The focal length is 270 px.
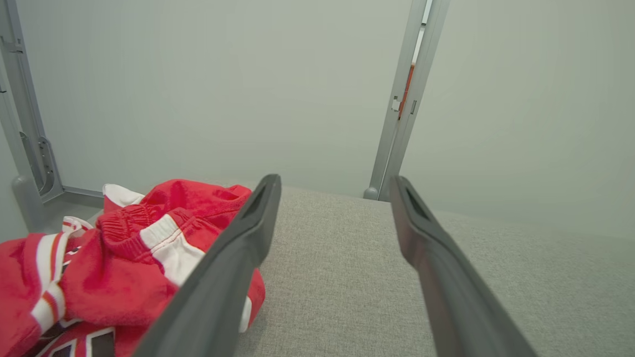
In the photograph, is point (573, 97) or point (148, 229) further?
point (573, 97)

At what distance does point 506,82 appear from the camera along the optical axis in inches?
24.27

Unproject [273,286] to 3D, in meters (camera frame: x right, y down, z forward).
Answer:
(-0.044, 0.108, 0.275)

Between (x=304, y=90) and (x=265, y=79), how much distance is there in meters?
0.10

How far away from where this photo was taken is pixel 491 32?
0.57 metres

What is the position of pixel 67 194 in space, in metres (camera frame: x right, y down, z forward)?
(-0.800, 0.051, 0.866)

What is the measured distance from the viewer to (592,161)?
67.4cm

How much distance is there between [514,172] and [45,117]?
133.0cm

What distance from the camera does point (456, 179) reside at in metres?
0.74

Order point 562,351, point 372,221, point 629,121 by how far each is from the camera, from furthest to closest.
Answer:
point 629,121 > point 372,221 > point 562,351

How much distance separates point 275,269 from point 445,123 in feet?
1.91

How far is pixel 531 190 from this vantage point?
72.8 cm

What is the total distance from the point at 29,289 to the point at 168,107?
0.66 metres

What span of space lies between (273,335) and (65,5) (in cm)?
89.1

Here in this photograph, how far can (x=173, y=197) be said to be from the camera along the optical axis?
26.3 centimetres

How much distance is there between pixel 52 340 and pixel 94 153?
0.84 meters

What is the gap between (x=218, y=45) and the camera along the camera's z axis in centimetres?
64.1

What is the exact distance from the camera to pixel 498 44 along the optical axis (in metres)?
0.58

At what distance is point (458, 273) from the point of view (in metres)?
0.07

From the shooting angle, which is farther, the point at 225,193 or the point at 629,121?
the point at 629,121

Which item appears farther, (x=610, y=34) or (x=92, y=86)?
(x=92, y=86)

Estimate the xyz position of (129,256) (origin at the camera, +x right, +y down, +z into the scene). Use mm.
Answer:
(-120, 50, 175)

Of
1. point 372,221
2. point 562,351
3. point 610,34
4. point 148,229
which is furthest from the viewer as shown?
point 610,34
